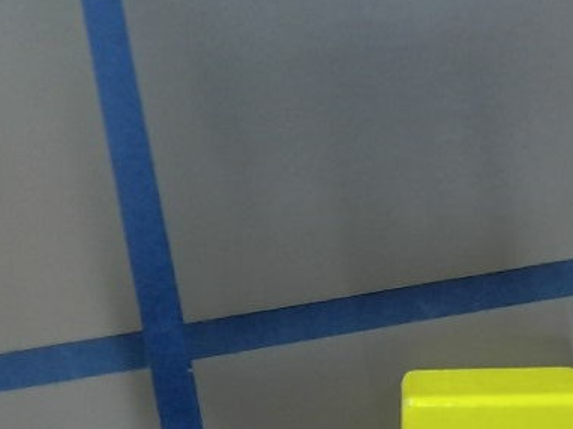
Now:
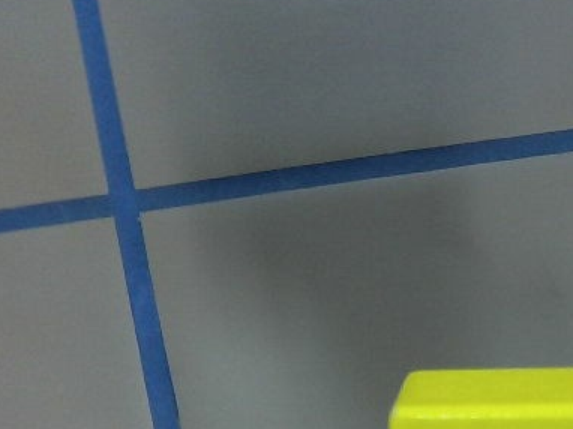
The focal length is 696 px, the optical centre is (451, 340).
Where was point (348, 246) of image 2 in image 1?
out of view
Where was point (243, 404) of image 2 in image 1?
out of view
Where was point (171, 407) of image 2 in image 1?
out of view
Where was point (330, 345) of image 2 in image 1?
out of view
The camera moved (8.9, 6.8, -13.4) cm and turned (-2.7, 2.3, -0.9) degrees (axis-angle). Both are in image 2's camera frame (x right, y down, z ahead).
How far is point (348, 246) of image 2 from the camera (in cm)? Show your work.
Same point in image 1: out of view, so can't triangulate
Estimated depth ≈ 33.2 cm
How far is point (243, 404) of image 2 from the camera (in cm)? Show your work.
Same point in image 1: out of view, so can't triangulate
Estimated depth ≈ 33.5 cm
